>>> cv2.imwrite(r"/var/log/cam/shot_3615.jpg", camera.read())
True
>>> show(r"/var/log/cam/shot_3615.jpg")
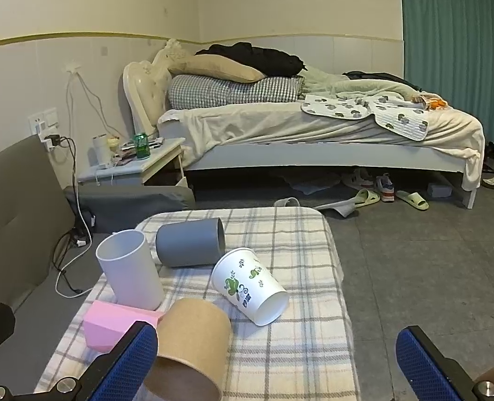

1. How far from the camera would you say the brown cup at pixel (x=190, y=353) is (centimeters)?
21.1 centimetres
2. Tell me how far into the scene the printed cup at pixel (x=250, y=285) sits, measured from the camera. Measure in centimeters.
31.3 centimetres
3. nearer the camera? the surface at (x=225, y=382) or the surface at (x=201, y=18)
The surface at (x=225, y=382)
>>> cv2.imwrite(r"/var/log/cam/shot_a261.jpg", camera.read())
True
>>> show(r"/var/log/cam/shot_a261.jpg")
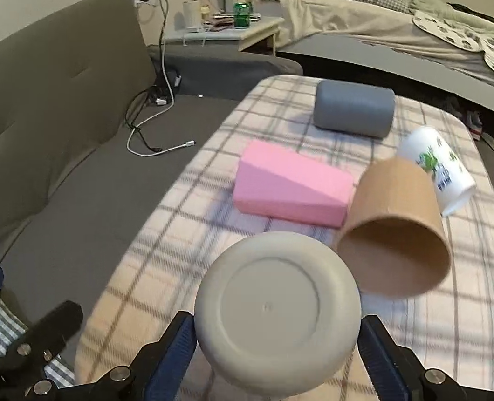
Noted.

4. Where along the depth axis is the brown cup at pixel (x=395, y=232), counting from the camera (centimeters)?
24.2 centimetres
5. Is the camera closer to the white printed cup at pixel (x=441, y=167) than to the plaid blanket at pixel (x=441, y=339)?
No
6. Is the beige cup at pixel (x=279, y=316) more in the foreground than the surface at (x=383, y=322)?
Yes
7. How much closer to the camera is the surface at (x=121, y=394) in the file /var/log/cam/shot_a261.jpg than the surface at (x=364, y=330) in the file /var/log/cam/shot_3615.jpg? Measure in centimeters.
76.8 centimetres
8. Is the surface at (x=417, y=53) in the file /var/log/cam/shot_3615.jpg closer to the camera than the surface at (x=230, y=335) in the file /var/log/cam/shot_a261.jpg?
No
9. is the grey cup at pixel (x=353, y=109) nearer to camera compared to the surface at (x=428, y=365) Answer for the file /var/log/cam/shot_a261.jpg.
No
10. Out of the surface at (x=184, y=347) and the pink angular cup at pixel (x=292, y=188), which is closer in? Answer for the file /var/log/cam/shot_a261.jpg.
The surface at (x=184, y=347)
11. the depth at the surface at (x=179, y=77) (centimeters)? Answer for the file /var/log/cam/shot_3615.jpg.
180.0 centimetres
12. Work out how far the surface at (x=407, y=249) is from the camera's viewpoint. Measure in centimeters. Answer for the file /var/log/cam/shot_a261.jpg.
22.3 centimetres
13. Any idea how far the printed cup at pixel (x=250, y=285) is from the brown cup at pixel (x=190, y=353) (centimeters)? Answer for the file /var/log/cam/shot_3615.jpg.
11.9 centimetres
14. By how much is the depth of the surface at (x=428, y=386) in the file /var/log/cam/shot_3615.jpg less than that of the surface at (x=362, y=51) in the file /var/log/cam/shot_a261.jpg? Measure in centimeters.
118.2 centimetres
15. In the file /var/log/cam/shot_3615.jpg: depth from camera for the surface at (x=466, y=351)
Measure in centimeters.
64.4 centimetres
